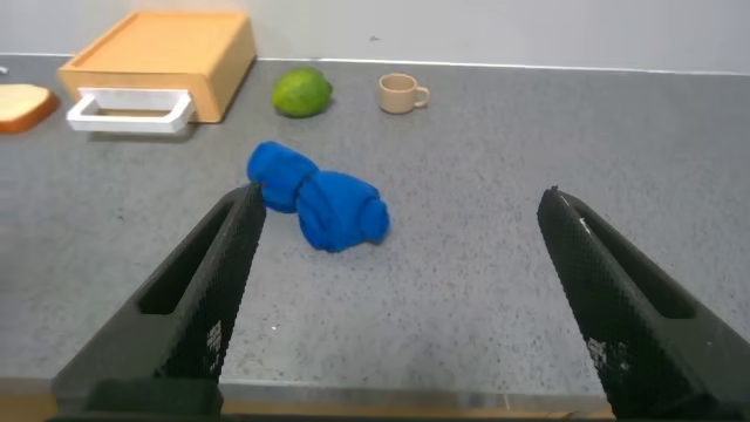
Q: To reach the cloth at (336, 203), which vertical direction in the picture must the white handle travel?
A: Down.
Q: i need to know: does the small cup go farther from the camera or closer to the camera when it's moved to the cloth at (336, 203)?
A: Closer.
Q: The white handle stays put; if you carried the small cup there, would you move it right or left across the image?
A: Left.
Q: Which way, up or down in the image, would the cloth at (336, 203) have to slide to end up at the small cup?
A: Up.
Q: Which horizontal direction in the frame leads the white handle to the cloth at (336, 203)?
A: Right.
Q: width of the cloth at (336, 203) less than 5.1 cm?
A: No.
